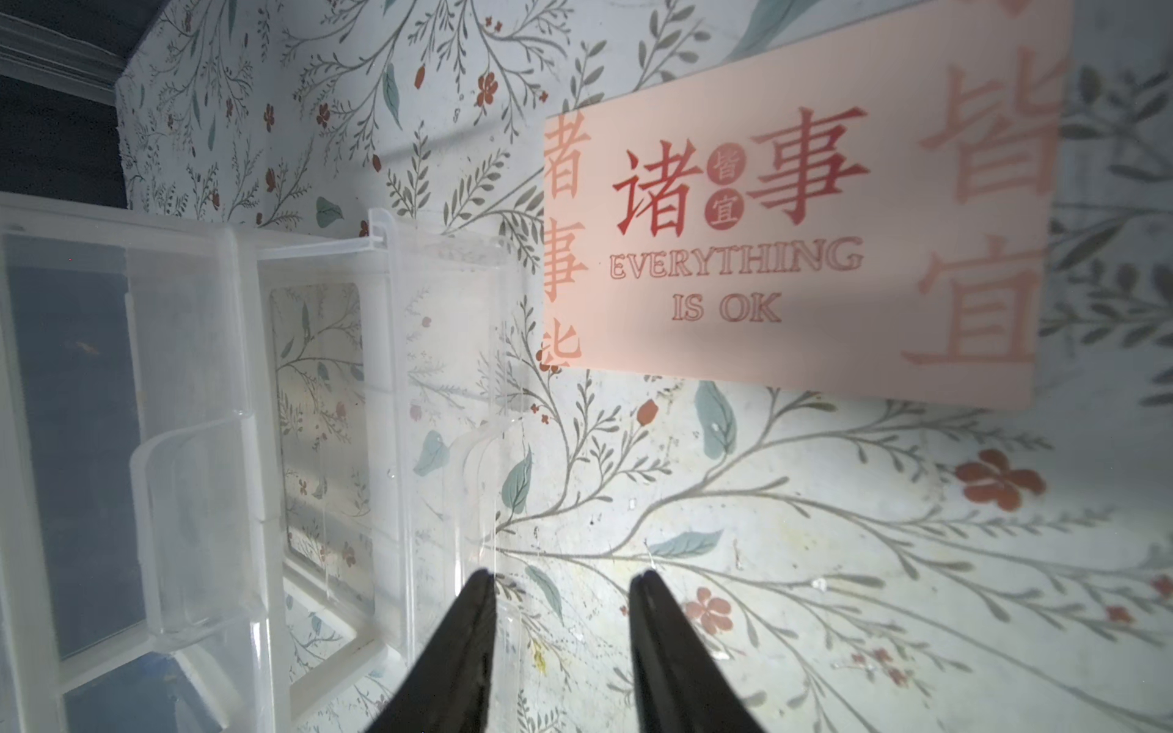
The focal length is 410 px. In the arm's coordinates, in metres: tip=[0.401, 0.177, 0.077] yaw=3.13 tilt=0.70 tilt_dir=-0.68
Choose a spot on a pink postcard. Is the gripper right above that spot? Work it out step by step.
Pink postcard: pixel (793, 241)
Where the gripper would land: (669, 500)
Error right in the image ≈ 0.037 m
Error up in the image ≈ 0.082 m
Image right, in the arm's axes = (cos(yaw), sin(yaw)) = (cos(3.13), sin(3.13)) = (-1.000, 0.012)
Image up, in the arm's axes = (-sin(yaw), cos(yaw)) = (-0.012, -1.000)
Move = error right · image right + error up · image up = 0.037 · (-1.000, 0.012) + 0.082 · (-0.012, -1.000) = (-0.038, -0.082) m
Target = tip + move = (0.401, 0.177) + (-0.038, -0.082) = (0.363, 0.095) m
Distance to move = √((-0.038)² + (-0.082)²) = 0.090 m
Lined up (within 0.02 m)? 0.090 ≥ 0.02, so no
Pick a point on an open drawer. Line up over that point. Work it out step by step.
Open drawer: pixel (318, 412)
Where the gripper would land: (669, 500)
Error right in the image ≈ -0.248 m
Error up in the image ≈ 0.005 m
Image right, in the arm's axes = (cos(yaw), sin(yaw)) = (cos(3.13), sin(3.13)) = (-1.000, 0.012)
Image up, in the arm's axes = (-sin(yaw), cos(yaw)) = (-0.012, -1.000)
Move = error right · image right + error up · image up = -0.248 · (-1.000, 0.012) + 0.005 · (-0.012, -1.000) = (0.248, -0.008) m
Target = tip + move = (0.401, 0.177) + (0.248, -0.008) = (0.649, 0.169) m
Distance to move = √(0.248² + (-0.008)²) = 0.248 m
Lined up before the move (within 0.02 m)? 0.248 ≥ 0.02, so no
